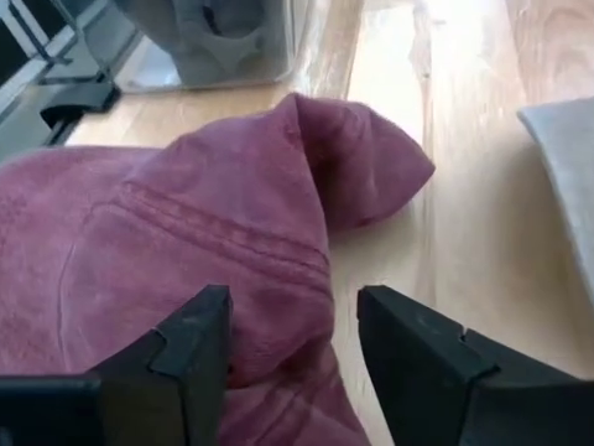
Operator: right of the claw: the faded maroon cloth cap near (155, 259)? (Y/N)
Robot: N.
